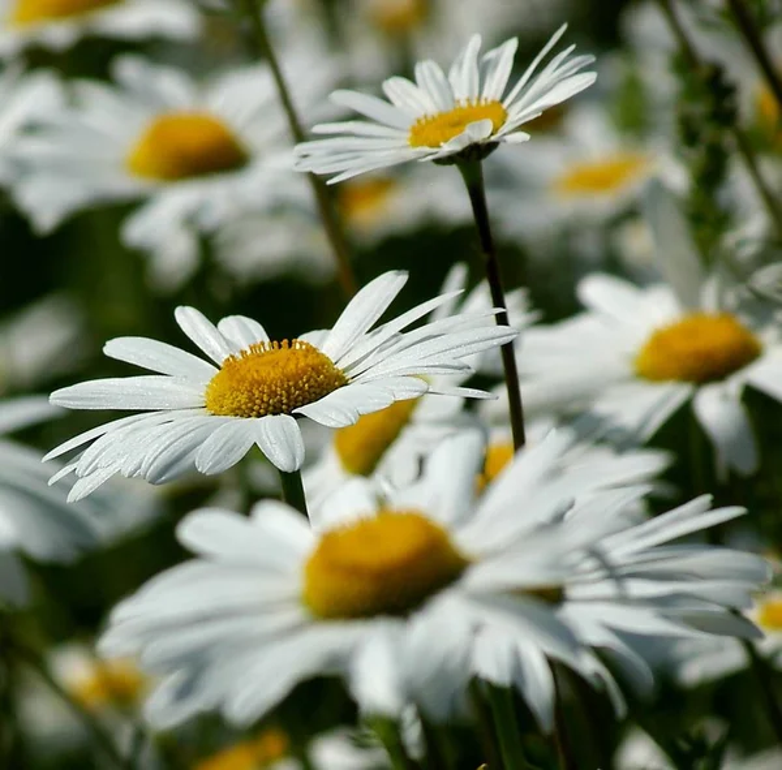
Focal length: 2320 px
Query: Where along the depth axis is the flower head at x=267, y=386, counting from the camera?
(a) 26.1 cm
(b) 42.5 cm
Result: (a) 26.1 cm
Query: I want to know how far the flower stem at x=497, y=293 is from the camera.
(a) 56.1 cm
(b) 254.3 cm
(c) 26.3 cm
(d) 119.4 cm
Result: (c) 26.3 cm
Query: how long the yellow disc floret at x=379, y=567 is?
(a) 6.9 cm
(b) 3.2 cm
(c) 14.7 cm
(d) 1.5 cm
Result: (d) 1.5 cm
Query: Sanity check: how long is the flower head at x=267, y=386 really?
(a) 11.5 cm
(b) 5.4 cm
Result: (b) 5.4 cm
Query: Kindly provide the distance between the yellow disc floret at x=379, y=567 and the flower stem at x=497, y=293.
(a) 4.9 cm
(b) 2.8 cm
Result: (a) 4.9 cm
